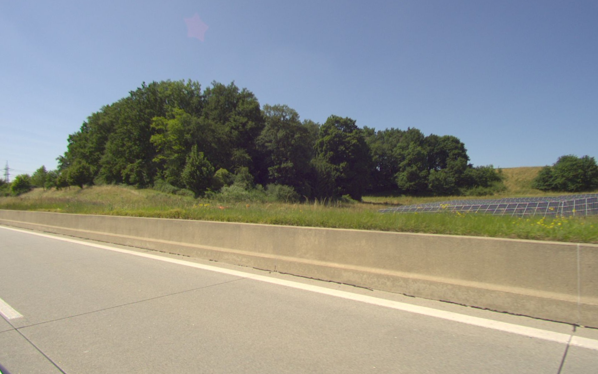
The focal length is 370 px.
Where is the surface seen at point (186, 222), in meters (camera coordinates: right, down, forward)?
(-3.03, 0.93, 9.90)

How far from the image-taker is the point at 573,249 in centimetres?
438

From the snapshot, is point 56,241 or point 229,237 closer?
point 229,237

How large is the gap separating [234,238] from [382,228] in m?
3.65

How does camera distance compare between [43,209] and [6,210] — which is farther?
[6,210]

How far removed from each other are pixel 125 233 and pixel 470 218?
10.4 meters

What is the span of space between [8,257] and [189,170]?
68.4 metres

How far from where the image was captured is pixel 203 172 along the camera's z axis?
77.9 meters

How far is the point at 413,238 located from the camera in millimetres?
5744

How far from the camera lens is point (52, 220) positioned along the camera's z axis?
1723 cm

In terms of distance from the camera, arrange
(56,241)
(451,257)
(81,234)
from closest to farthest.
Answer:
(451,257)
(56,241)
(81,234)

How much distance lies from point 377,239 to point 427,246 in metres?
0.83

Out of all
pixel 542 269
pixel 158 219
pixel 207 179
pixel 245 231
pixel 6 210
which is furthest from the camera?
pixel 207 179

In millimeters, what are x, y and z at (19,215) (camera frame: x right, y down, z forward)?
(-16262, 1605, 21309)

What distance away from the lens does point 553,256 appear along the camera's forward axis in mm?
4560

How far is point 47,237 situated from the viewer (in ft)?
49.1

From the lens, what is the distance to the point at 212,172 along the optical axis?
77672 mm

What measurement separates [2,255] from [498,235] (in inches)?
470

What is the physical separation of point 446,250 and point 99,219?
12.6 m

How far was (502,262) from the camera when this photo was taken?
4874 millimetres

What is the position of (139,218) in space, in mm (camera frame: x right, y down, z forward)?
(-5074, 982, 11650)

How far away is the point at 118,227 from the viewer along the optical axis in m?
12.5
